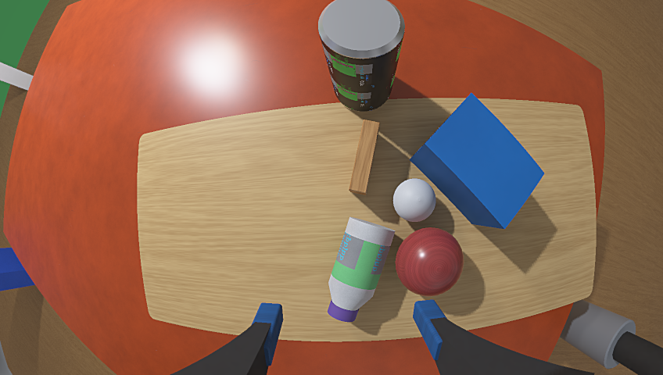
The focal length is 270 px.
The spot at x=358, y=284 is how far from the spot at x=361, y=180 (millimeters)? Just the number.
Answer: 95
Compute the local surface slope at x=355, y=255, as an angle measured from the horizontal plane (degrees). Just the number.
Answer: 18
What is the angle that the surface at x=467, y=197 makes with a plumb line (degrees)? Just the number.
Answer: 0
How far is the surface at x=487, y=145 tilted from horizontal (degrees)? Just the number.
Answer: 0
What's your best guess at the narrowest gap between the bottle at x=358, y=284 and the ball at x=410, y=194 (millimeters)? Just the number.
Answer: 15
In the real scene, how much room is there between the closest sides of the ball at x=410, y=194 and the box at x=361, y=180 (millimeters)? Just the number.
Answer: 27
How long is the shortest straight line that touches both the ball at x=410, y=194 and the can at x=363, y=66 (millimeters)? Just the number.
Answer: 85
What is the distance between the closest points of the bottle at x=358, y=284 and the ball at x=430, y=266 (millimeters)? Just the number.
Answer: 8
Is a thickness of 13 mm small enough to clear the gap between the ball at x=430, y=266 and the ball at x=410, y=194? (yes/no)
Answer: No
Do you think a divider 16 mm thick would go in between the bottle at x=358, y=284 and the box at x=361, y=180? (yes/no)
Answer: Yes
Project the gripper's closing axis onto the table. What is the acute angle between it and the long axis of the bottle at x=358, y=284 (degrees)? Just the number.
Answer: 73
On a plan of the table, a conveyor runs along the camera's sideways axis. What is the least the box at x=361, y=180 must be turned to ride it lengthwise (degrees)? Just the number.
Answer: 78
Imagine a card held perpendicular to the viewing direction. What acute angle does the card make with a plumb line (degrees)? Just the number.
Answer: 82
